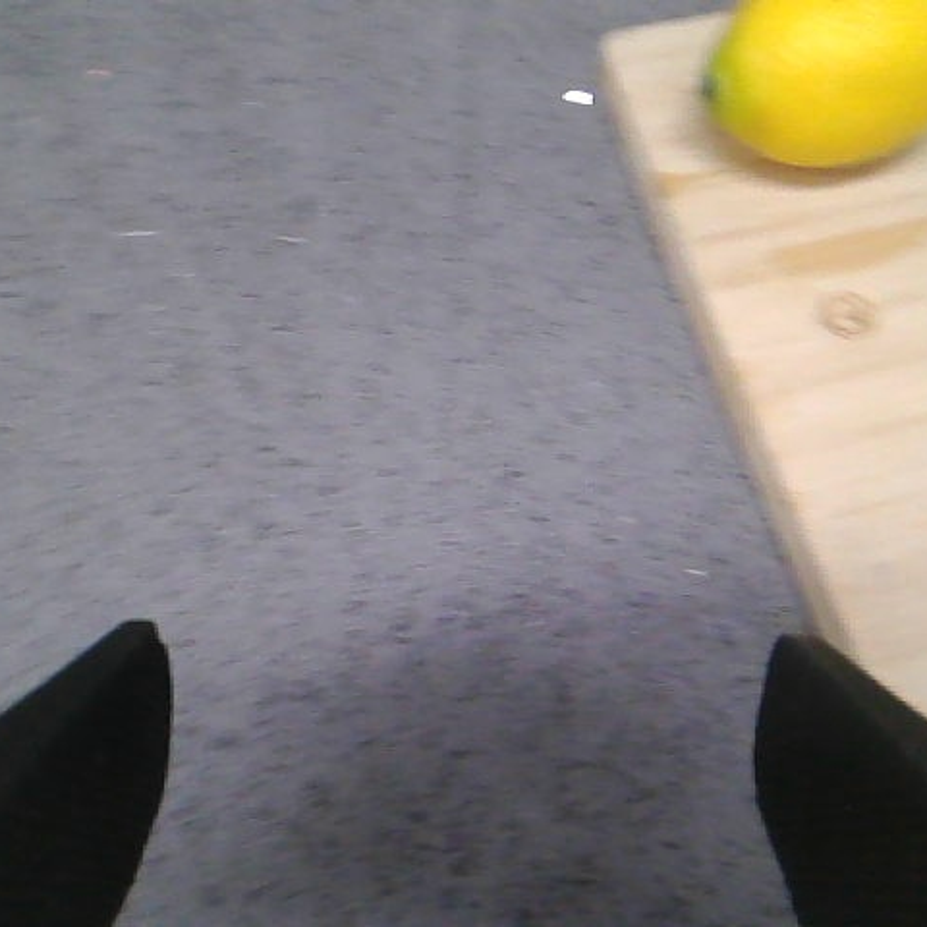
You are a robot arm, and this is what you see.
[request] How far off is the lemon from the fingertips in each gripper direction? Report lengths in cm.
[reply] 9.9 cm right, 6.8 cm up and 18.7 cm forward
